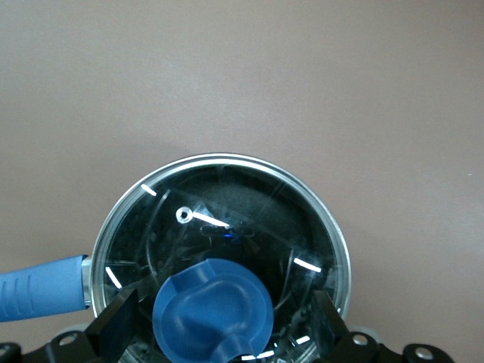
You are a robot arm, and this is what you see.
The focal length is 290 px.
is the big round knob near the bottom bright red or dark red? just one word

blue

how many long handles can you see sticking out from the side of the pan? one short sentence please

there is one long handle.

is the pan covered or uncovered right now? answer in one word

covered

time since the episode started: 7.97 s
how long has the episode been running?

7.97 seconds

How distant is the lid located at x=228, y=228 from the gripper fingertips in inches? Just the number.

1.8

